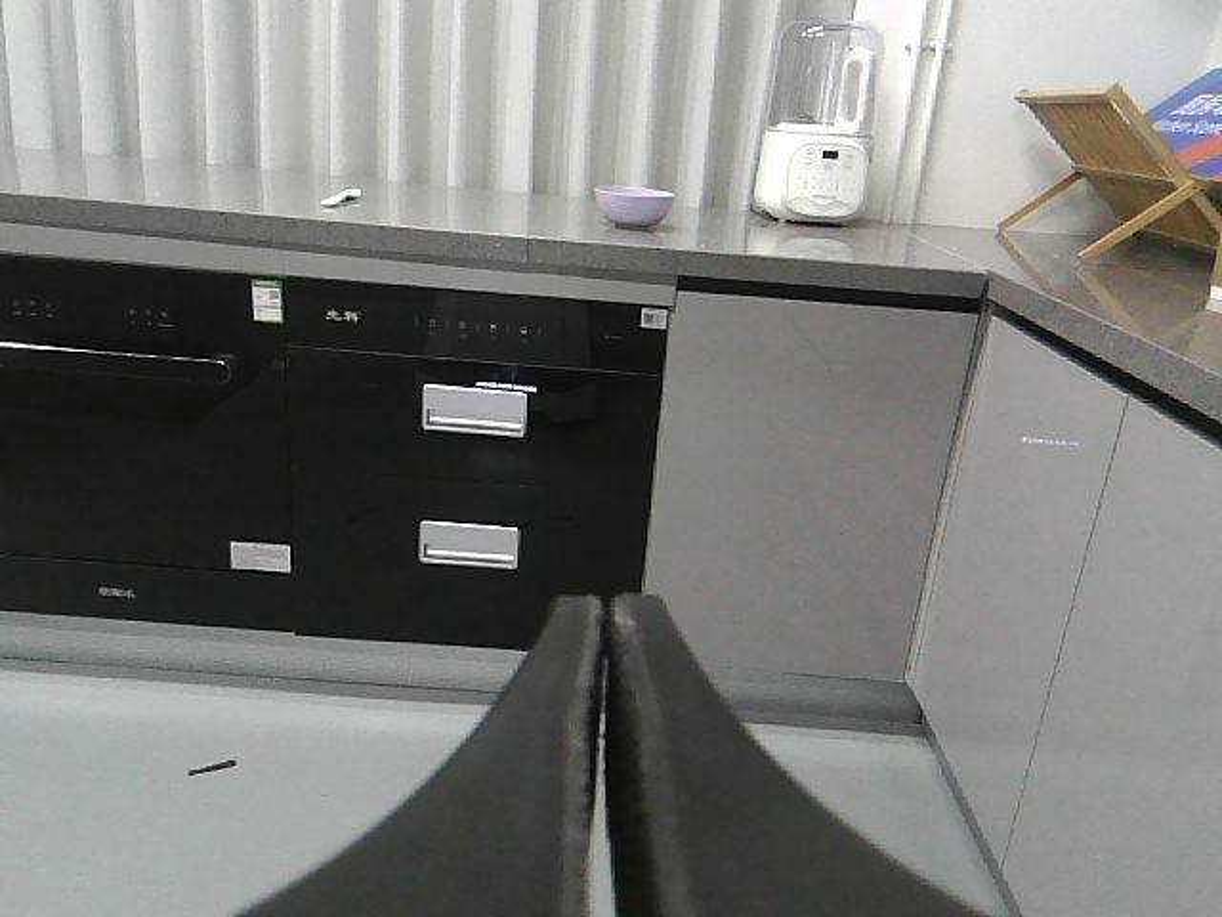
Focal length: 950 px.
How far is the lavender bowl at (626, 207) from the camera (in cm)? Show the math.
Actual size ≈ 11.8 cm
Edges: (598, 207), (671, 207)
Size in pixels = 671 - 598 = 73 px
Depth = focal length · actual size / size in pixels = 950 · 11.8 / 73 = 153.6 cm
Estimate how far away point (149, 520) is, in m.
1.574
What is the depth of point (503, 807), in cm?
7.2
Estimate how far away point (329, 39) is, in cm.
191.4
